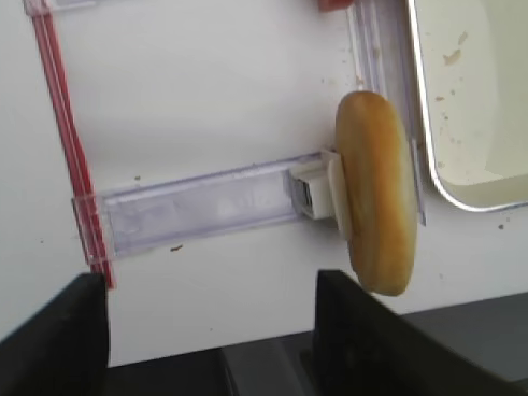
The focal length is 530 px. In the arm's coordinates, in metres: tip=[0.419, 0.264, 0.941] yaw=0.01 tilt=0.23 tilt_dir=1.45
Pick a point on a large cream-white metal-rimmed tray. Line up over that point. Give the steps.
Large cream-white metal-rimmed tray: at (479, 8)
Spot straight below the gripper: (197, 193)
Gap right in the picture ≈ 0.149 m
Gap up in the picture ≈ 0.099 m
Picture right, in the arm's axes = (cos(yaw), sin(yaw)) = (cos(0.01), sin(0.01)) = (1.000, 0.010)
Picture up, in the arm's axes = (-sin(yaw), cos(yaw)) = (-0.010, 1.000)
Move = gap right × picture right + gap up × picture up = 0.149 × (1.000, 0.010) + 0.099 × (-0.010, 1.000) = (0.148, 0.100) m
Target = tip + move = (0.419, 0.264) + (0.148, 0.100) = (0.567, 0.364) m
Length of the move = √(0.148² + 0.100²) = 0.179 m
Lined up already (within 0.02 m)? 0.179 ≥ 0.02, so no
